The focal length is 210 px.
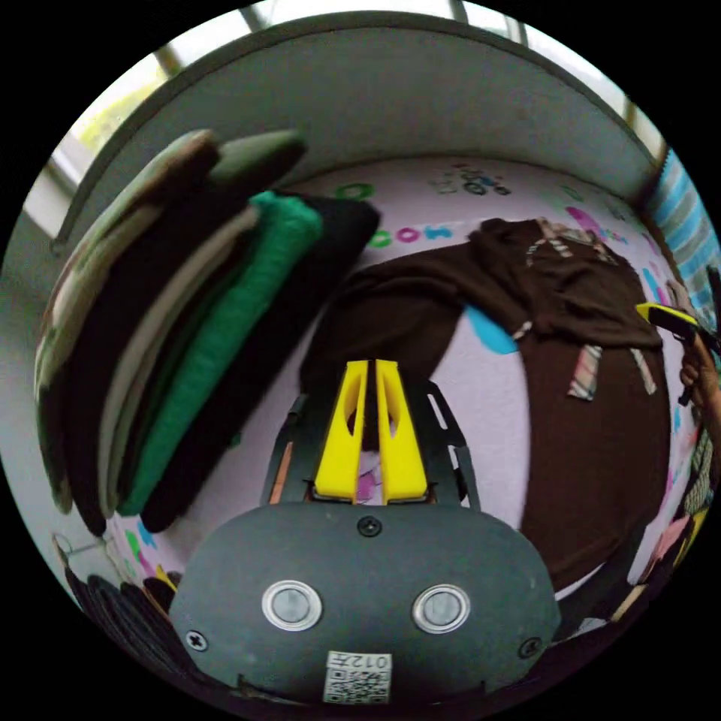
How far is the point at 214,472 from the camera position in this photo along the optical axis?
0.275 metres

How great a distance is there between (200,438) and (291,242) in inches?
11.09

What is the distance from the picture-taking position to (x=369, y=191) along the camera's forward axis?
0.376 m

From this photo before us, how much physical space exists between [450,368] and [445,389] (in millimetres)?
28

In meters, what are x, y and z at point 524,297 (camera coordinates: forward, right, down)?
(0.252, 0.244, -0.102)

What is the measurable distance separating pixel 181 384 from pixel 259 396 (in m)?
0.115

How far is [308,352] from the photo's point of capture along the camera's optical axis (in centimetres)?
28.8

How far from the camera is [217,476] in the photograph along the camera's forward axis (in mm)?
273

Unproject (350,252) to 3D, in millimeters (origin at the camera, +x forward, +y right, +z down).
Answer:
(269, -16, -156)

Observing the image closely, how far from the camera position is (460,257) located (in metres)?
0.275

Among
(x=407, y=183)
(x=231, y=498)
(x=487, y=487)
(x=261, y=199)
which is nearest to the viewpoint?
(x=261, y=199)

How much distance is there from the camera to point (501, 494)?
0.201 meters

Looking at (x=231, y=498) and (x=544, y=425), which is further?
(x=231, y=498)

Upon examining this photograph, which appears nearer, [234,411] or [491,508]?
[491,508]

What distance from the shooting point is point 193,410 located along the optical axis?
21.2cm

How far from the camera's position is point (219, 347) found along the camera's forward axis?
20.7 centimetres

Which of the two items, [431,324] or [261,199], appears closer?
[261,199]

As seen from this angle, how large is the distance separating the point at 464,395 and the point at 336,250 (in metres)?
0.246

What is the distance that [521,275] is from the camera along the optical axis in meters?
0.256

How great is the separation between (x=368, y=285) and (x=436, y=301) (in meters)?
0.097

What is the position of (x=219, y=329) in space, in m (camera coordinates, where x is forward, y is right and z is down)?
(0.198, -0.154, -0.039)

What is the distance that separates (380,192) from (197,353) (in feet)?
1.505

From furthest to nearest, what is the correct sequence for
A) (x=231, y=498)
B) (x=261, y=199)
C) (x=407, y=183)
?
(x=407, y=183) → (x=231, y=498) → (x=261, y=199)
